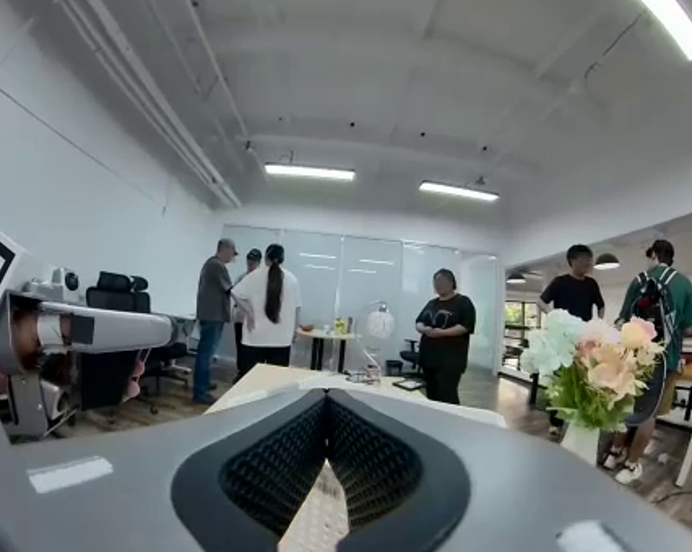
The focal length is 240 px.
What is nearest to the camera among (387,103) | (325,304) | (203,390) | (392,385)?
(392,385)

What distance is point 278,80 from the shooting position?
2.392 metres

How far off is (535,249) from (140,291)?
5.625 m

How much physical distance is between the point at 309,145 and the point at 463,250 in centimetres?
329.3

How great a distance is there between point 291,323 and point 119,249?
1.975 m

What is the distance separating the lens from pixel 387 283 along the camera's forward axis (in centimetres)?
409.7

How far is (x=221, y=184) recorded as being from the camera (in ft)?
10.214

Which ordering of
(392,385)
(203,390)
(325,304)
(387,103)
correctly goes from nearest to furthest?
1. (392,385)
2. (203,390)
3. (387,103)
4. (325,304)

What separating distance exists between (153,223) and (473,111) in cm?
435.1

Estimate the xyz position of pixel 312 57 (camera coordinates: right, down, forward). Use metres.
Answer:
(-0.330, -2.385, 2.090)

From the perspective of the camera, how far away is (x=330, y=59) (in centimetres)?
211.7

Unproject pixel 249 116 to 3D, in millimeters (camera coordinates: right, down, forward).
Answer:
(-1390, -2333, 2991)

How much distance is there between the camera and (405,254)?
13.854ft

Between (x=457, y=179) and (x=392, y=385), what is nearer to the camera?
(x=392, y=385)

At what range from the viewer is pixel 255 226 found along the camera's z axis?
13.228 ft

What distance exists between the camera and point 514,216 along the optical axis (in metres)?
4.110

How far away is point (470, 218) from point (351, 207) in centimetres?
235.0

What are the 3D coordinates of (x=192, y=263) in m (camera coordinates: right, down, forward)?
(-2.358, -0.166, 3.362)

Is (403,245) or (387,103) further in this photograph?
(403,245)

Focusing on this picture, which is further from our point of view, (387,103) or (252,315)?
(387,103)

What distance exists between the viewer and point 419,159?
147.12 inches

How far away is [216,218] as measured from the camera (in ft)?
13.028

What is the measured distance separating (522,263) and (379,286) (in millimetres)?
2641
